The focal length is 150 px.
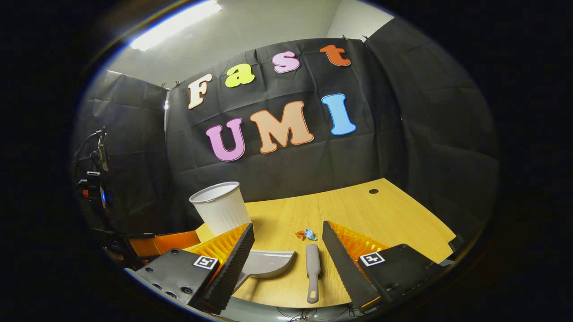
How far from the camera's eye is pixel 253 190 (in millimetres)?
907

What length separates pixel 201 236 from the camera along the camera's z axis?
556 millimetres

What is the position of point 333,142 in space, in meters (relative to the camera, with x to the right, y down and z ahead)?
(0.288, -0.208, 0.773)

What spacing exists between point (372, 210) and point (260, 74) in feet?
3.541

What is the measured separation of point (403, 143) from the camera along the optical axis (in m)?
0.702

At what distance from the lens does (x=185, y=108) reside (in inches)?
34.76

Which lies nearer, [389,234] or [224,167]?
[389,234]

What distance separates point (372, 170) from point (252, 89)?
0.949 metres

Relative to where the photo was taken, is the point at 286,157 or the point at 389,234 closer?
the point at 389,234

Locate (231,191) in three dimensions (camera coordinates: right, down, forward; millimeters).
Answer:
(-165, 59, 459)

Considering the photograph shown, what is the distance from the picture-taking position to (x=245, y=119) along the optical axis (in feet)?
2.743

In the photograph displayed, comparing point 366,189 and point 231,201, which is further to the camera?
point 366,189

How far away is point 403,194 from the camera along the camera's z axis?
0.487 meters

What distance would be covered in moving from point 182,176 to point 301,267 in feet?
3.567

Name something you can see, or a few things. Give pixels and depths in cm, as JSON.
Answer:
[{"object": "trash", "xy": [308, 234], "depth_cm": 44.1}, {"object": "small broom", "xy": [313, 271], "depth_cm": 25.4}]

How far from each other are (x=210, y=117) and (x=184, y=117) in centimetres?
28.6

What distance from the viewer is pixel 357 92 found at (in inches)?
27.14

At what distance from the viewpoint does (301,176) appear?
2.760 ft
